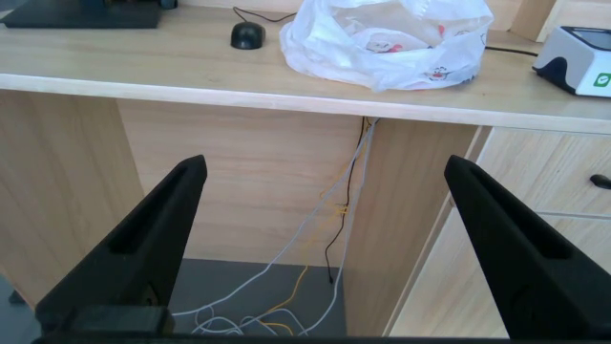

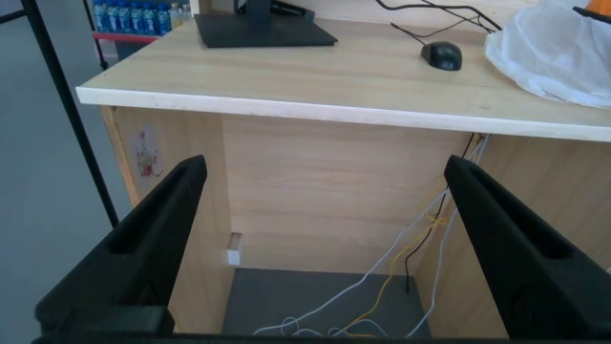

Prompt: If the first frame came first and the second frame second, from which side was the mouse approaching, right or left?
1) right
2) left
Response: 2)

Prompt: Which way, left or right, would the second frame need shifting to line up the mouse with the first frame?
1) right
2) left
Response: 2)

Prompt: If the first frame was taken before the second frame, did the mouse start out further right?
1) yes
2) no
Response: 2)

